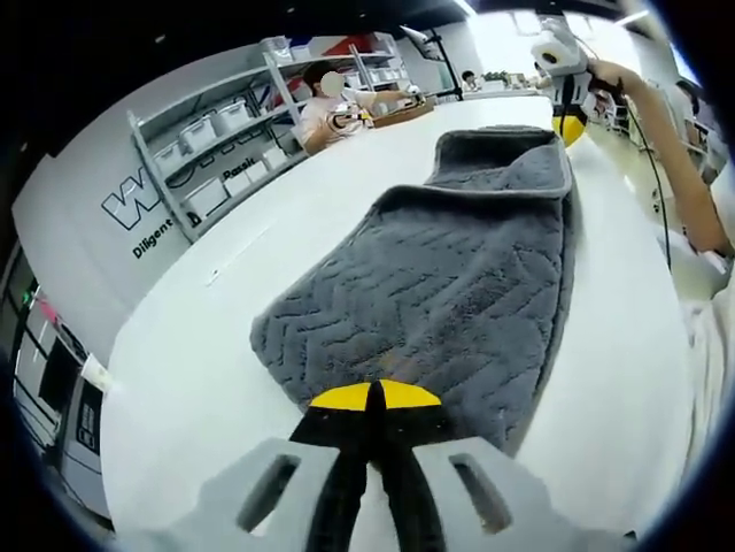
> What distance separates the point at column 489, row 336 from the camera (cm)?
I'd estimate 10.6 cm.
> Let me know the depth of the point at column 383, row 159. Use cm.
I'd say 52.7 cm.
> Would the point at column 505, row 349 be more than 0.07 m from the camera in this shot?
yes
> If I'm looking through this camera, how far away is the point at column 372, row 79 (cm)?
It's about 295.8 cm away.
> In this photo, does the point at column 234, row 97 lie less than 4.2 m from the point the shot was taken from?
yes
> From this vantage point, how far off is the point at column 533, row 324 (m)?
The depth is 0.100 m.
